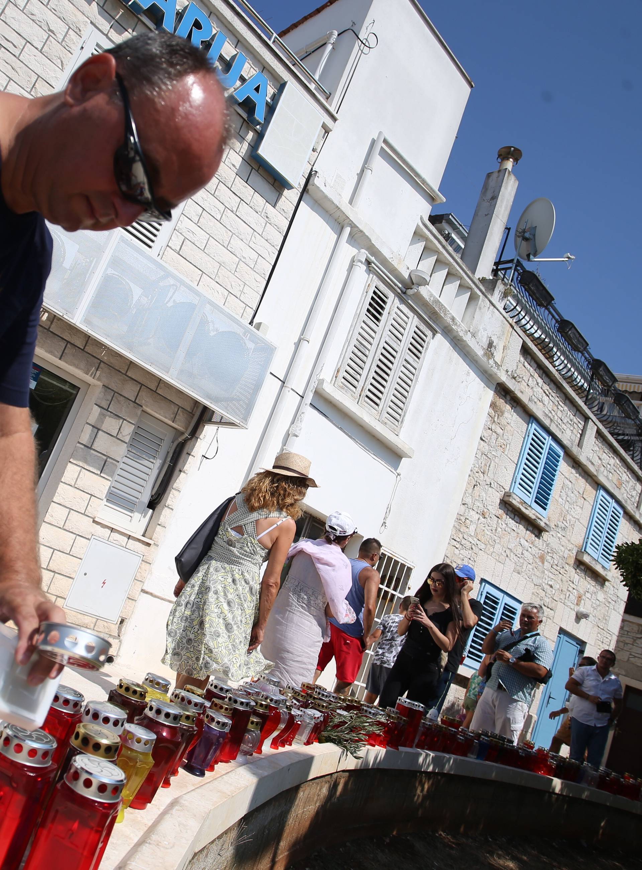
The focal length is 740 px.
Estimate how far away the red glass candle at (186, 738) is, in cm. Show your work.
Endpoints: (192, 711), (169, 787)
Physical size ~ 23.7 cm
Apparent size = sqrt((192 - 169)**2 + (787 - 711)**2) = 79 px
Distance from the camera = focal length * physical size / apparent size = 740 * 23.7 / 79 = 222.0 cm
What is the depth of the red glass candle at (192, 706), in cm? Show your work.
Endpoints: (174, 689), (192, 748)
Physical size ~ 20.3 cm
Apparent size = sqrt((192 - 174)**2 + (748 - 689)**2) = 62 px
Distance from the camera = focal length * physical size / apparent size = 740 * 20.3 / 62 = 242.3 cm
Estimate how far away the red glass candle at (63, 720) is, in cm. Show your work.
Endpoints: (80, 692), (52, 761)
Physical size ~ 17.6 cm
Apparent size = sqrt((80 - 52)**2 + (761 - 692)**2) = 74 px
Distance from the camera = focal length * physical size / apparent size = 740 * 17.6 / 74 = 176.0 cm
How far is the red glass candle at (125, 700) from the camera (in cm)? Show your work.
Endpoints: (111, 690), (141, 714)
Physical size ~ 11.7 cm
Apparent size = sqrt((141 - 111)**2 + (714 - 690)**2) = 38 px
Distance from the camera = focal length * physical size / apparent size = 740 * 11.7 / 38 = 227.8 cm
